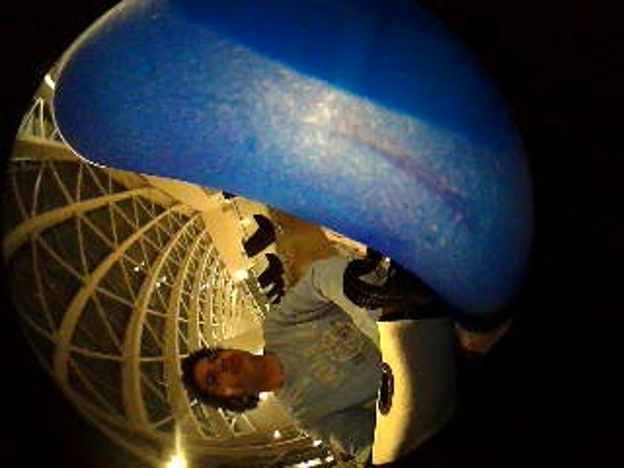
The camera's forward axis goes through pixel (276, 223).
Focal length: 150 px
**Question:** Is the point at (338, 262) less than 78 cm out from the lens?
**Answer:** yes

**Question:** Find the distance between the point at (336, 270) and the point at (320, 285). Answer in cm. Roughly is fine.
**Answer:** 6 cm

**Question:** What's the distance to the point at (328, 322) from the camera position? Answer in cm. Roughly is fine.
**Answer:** 40 cm

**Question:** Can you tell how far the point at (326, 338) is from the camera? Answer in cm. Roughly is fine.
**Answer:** 38 cm

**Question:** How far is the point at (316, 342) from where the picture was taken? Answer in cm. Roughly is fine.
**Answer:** 38 cm

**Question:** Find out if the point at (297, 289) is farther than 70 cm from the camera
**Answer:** no

